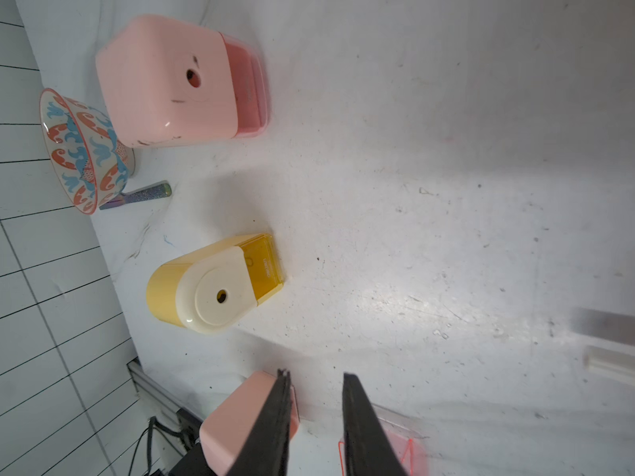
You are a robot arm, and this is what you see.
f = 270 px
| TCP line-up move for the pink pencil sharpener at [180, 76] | left: 7.2 centimetres and up: 9.6 centimetres |
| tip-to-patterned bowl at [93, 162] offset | left: 22.4 centimetres, up: 3.3 centimetres and forward: 20.2 centimetres |
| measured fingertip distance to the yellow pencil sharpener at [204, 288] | 10.6 centimetres |
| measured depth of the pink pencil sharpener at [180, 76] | 13.7 centimetres |
